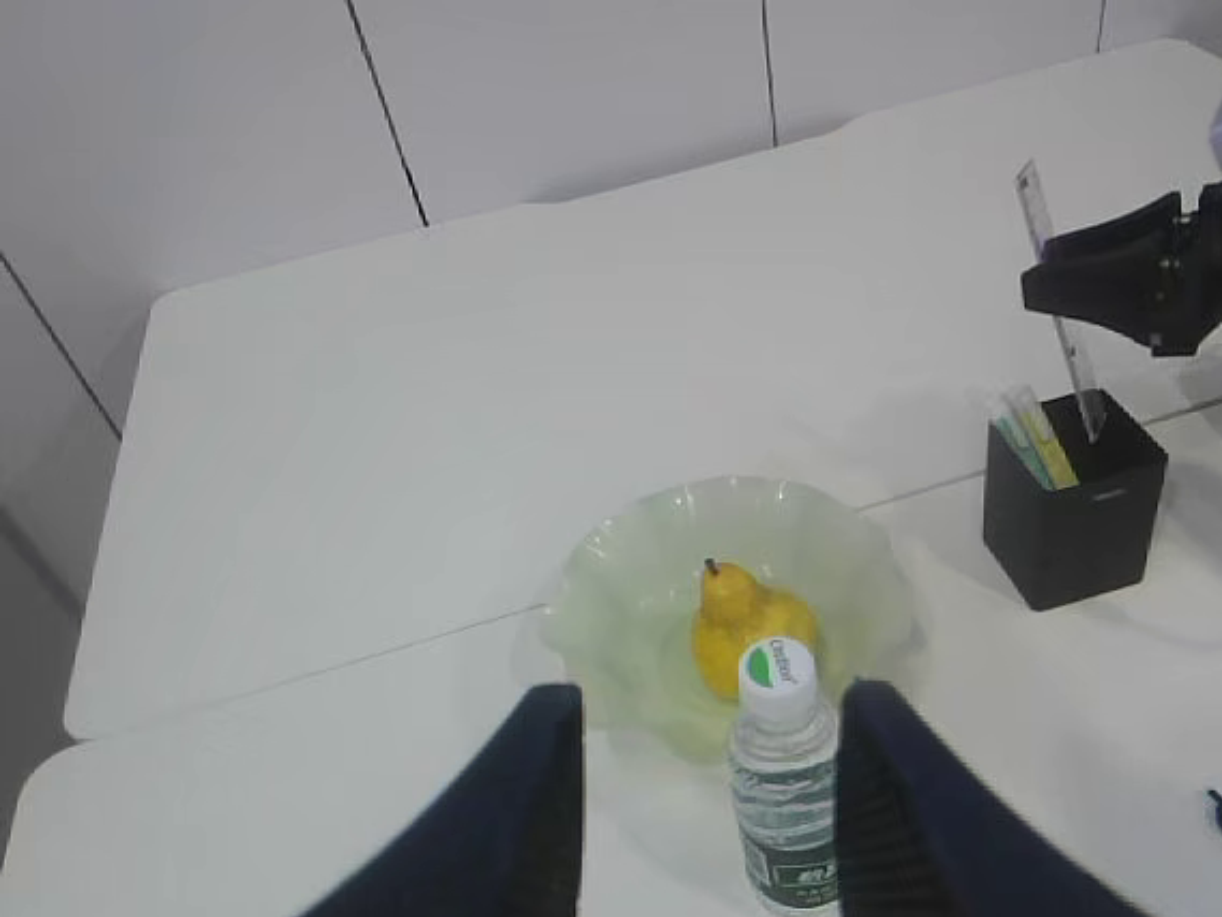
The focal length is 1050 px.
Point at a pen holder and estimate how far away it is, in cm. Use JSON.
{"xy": [1077, 542], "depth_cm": 61.4}
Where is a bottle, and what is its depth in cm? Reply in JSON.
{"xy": [784, 739], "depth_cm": 43.4}
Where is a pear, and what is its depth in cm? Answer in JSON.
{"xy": [742, 610], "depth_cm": 58.9}
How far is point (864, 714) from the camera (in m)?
0.109
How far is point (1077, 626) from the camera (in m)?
0.639
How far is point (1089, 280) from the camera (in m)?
0.553
